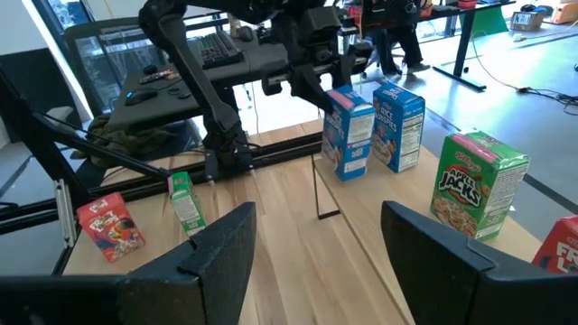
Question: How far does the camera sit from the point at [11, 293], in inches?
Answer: Roughly 1.4 inches from the viewpoint.

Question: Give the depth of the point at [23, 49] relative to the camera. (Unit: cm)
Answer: That's 293.6 centimetres.

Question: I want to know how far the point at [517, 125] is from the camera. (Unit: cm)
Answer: The depth is 230.9 centimetres.

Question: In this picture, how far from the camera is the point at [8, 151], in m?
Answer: The camera is 3.227 metres from the point at [8, 151].

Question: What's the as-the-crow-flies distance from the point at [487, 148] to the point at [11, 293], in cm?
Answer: Just about 35.7 centimetres.

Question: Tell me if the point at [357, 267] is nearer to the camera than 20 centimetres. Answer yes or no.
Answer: No.

